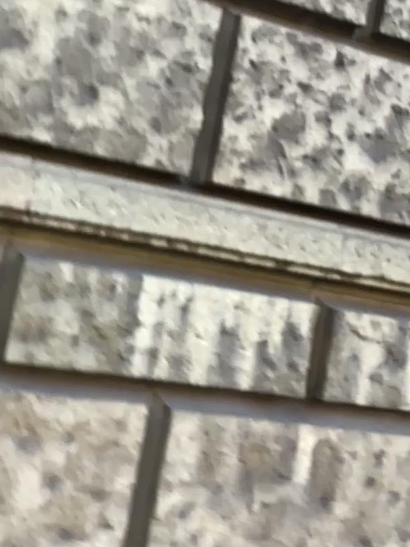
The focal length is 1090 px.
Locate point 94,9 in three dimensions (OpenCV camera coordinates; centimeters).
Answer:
(-27, -63, 258)

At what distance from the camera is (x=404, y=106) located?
301cm

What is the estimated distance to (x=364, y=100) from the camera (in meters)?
2.95

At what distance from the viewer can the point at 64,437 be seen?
265 centimetres

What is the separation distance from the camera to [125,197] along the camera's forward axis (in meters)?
2.67

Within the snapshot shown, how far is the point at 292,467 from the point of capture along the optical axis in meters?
2.94

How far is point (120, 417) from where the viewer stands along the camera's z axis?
8.91 feet

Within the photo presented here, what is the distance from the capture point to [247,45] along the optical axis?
2.78 meters

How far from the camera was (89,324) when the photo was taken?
2.66 meters

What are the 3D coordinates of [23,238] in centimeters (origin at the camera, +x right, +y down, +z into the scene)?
(-43, -8, 259)

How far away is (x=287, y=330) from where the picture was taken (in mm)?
2908
